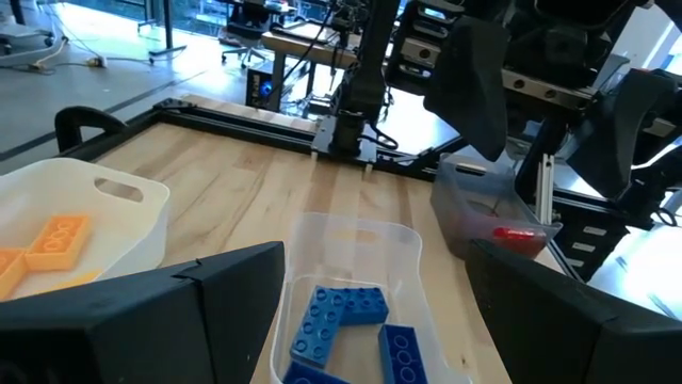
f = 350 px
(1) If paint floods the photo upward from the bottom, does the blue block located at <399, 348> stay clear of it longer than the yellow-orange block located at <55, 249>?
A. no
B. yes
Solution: A.
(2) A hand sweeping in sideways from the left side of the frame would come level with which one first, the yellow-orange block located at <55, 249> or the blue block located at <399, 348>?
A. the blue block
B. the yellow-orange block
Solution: B.
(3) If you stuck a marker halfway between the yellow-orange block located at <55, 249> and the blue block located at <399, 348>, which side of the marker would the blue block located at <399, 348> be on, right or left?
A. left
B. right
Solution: B.
